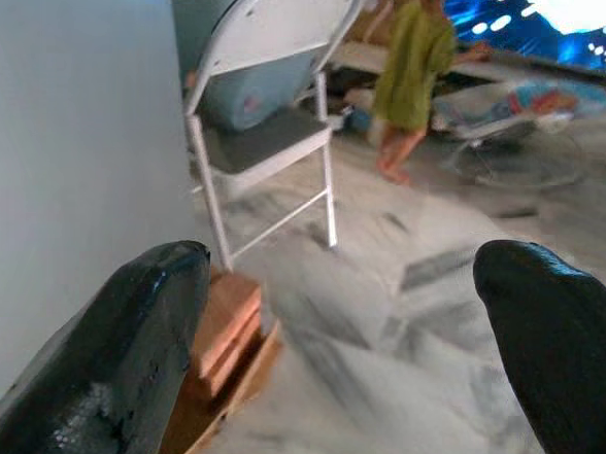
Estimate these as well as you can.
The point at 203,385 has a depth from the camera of seventy-eight centimetres.
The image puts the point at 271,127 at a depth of ninety-eight centimetres.
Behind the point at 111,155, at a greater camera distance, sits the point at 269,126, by fifty-two centimetres.
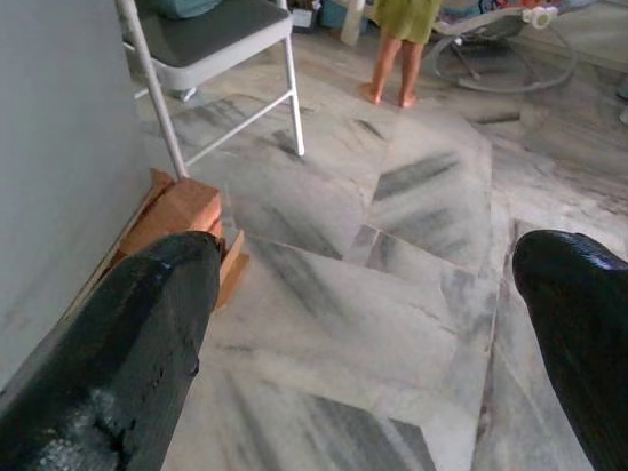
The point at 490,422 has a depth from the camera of eighty-seven centimetres.
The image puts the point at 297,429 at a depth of eighty-three centimetres.
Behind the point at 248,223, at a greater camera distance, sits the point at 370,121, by thirty-seven centimetres.
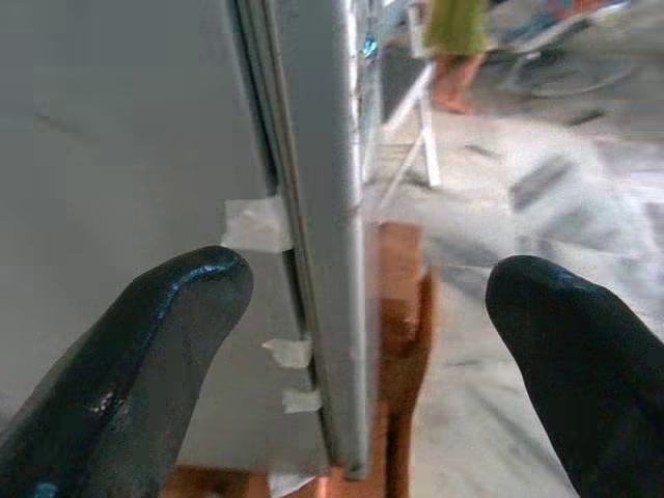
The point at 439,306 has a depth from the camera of ninety-nine centimetres.
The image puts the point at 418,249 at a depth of eighty-seven centimetres.
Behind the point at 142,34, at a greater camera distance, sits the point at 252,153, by three centimetres.
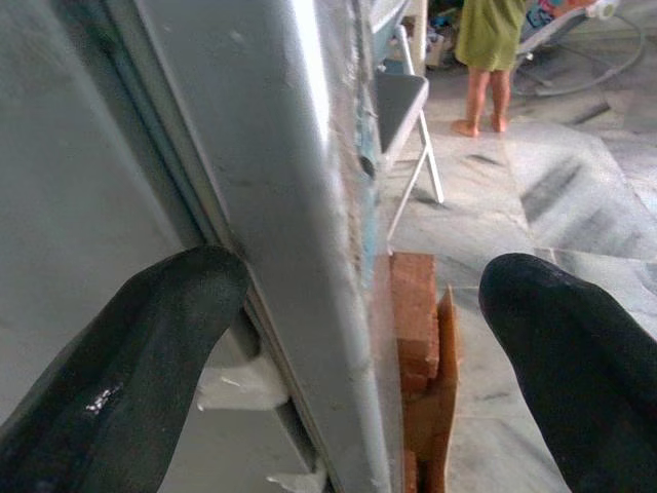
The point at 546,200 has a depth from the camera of one hundred six centimetres.
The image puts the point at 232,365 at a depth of fourteen centimetres.
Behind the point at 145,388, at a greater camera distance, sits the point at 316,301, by five centimetres.
